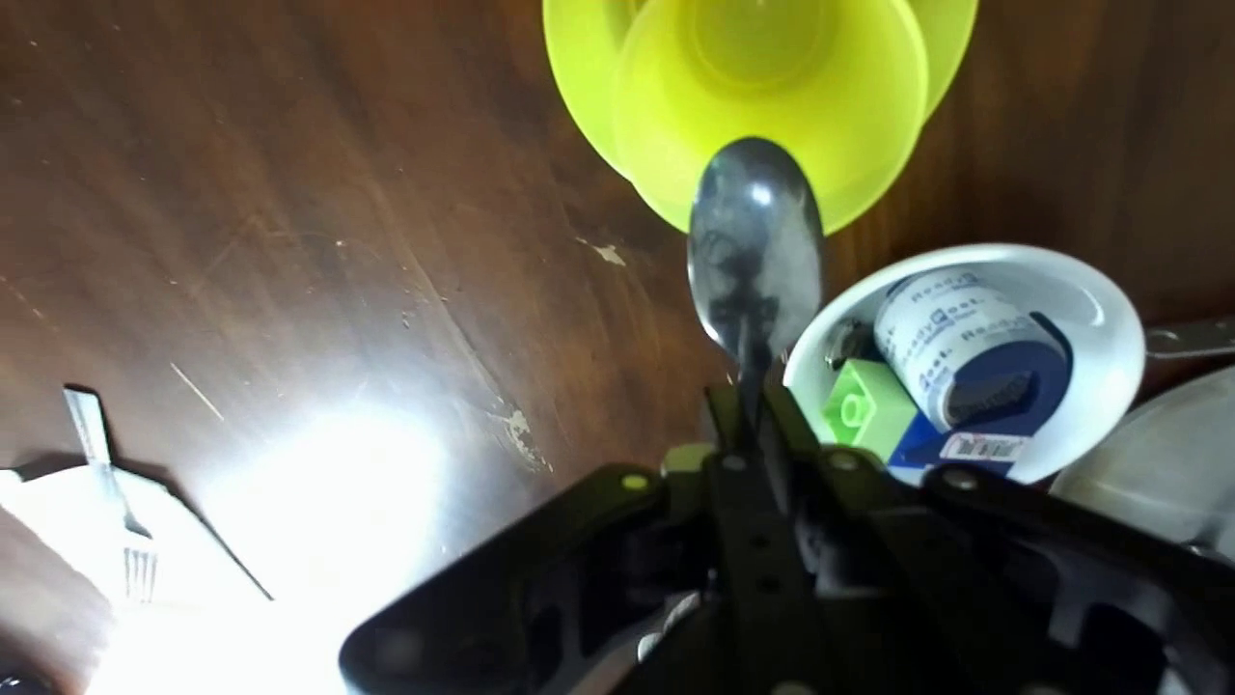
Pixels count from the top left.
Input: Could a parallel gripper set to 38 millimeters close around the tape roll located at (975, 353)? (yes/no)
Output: no
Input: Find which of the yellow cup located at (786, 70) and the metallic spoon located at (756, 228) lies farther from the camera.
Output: yellow cup
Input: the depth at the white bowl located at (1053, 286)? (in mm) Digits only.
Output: 270
